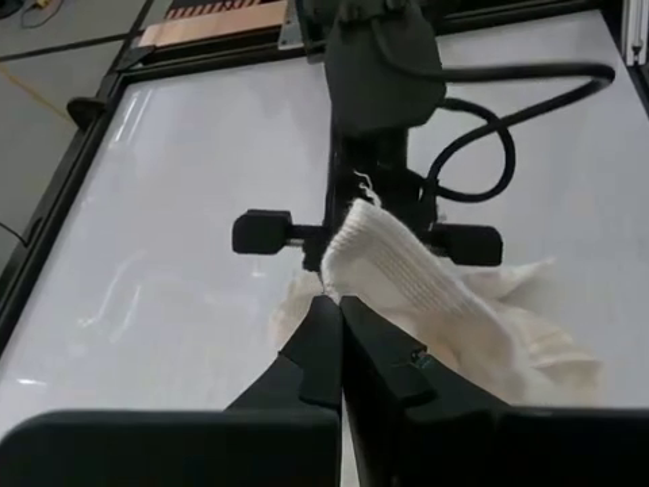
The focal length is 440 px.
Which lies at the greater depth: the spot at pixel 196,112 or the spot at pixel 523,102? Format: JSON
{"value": "spot at pixel 196,112"}
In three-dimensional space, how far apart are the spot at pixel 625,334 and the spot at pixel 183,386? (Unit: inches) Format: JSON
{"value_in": 15.7}
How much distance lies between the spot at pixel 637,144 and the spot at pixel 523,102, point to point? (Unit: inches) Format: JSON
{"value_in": 5.2}
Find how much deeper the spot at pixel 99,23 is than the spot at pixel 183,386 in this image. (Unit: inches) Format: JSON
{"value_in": 99.7}
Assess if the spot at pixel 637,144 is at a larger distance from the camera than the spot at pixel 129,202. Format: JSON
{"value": false}
